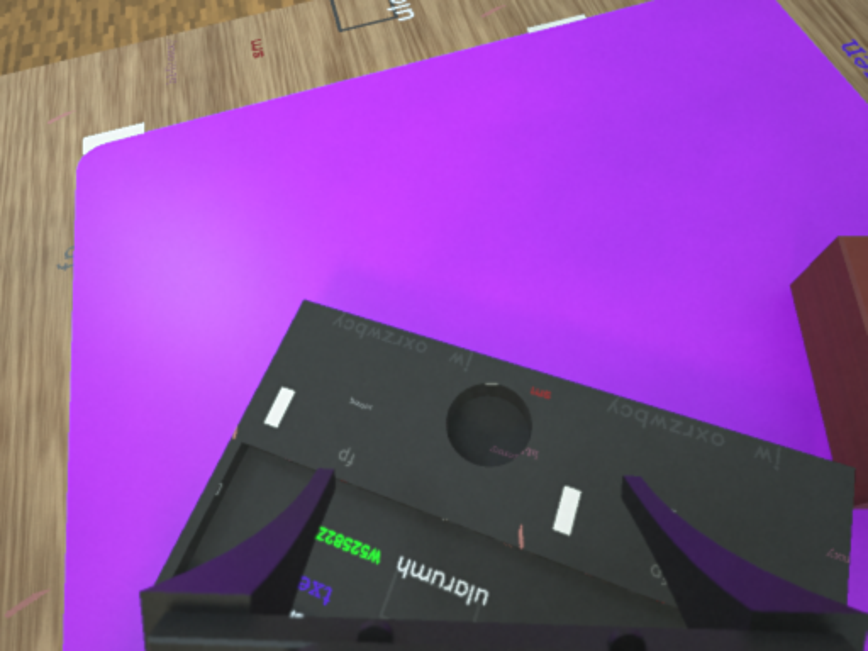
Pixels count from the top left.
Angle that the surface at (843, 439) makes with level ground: 90 degrees
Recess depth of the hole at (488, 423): 1.5 centimetres
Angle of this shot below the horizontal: 64 degrees
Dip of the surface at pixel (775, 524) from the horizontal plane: 0 degrees
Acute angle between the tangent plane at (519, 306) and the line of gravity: 90 degrees
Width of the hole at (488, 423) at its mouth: 3.1 centimetres
